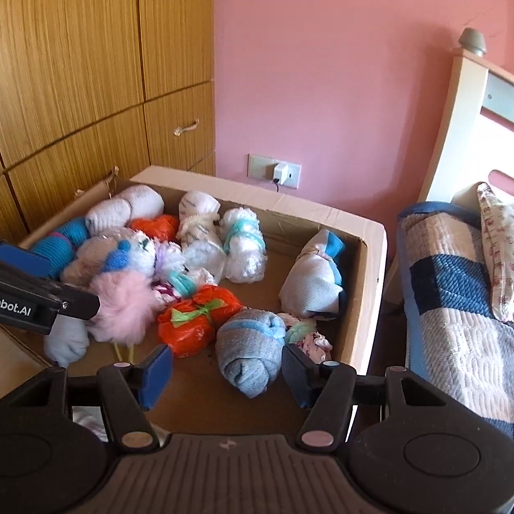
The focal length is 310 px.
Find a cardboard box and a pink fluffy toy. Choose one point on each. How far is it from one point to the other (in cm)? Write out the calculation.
Cardboard box: at (198, 401), depth ≈ 20.9 cm
Pink fluffy toy: at (127, 299), depth ≈ 22.2 cm
Offset in the image plane ≈ 9.2 cm
Depth offset = 22.2 - 20.9 = 1.3 cm
Distance = √(offset in the image plane² + depth offset²) = √(9.2² + 1.3²) = 9.3 cm
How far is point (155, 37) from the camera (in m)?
0.477
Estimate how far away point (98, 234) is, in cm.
29.1
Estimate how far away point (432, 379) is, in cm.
36.4
